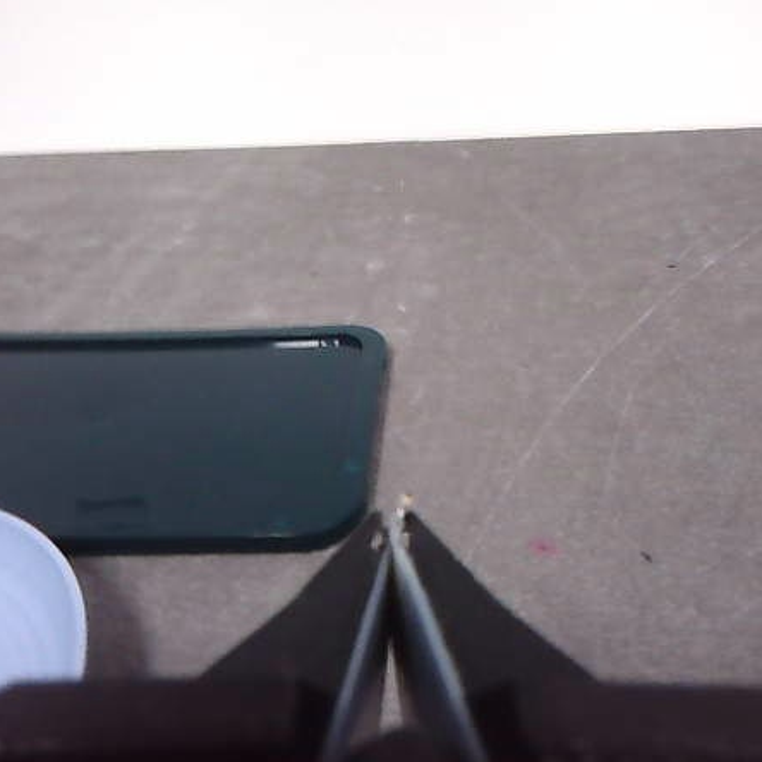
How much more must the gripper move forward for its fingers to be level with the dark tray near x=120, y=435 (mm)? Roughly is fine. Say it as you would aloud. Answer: Two hundred twenty millimetres
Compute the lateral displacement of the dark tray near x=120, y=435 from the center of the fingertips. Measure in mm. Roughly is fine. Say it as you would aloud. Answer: Left one hundred twenty-five millimetres
